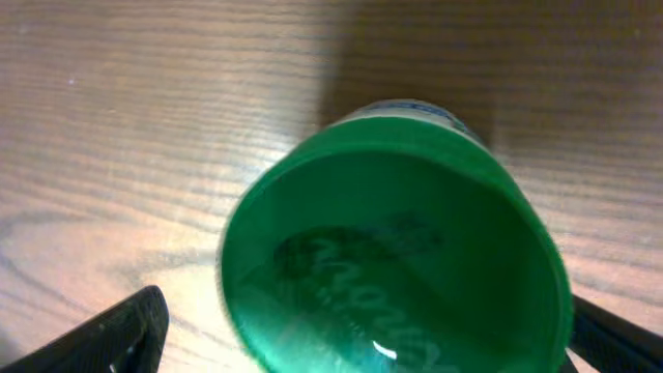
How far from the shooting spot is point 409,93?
5.11 inches

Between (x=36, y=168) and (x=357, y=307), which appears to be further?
(x=36, y=168)

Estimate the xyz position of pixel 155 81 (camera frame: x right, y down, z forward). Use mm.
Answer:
(-80, -48, 154)

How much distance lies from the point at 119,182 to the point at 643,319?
0.25 m

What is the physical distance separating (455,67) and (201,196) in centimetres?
12.9

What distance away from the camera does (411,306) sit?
6.6 cm

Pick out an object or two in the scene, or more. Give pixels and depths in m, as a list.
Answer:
- jar (394, 259): 0.066 m

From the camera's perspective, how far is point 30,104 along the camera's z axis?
17.6 cm

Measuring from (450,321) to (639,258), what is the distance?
0.11m

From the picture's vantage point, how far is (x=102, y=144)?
173mm

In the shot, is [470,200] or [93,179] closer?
[470,200]

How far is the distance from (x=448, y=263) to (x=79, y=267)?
0.757 ft

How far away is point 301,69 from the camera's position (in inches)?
5.39

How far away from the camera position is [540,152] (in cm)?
12.5

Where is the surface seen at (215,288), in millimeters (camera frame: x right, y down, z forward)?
(-62, 57, 184)

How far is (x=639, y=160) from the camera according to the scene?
11.8 centimetres

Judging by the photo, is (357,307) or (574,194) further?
(574,194)

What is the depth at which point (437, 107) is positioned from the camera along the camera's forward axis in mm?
125
